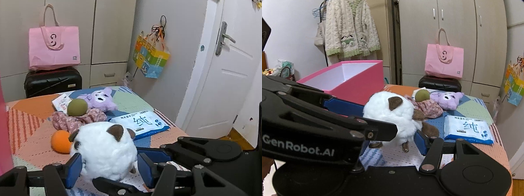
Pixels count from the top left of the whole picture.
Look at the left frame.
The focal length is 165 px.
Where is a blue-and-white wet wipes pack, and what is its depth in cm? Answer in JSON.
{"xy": [139, 123], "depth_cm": 36.2}
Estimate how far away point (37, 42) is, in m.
0.831
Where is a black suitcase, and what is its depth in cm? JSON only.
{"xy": [53, 83], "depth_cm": 90.4}
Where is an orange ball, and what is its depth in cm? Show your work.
Position in the image: (61, 144)
Edge pixels: (61, 130), (61, 154)
Size in pixels = 154 - 130 = 24 px
True size ≈ 4.3 cm
Depth = focal length · true size / size in pixels = 165 · 4.3 / 24 = 29.6 cm
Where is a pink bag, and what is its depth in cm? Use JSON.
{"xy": [54, 46], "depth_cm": 88.0}
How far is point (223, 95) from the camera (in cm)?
101.9
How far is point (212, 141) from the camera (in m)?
0.162
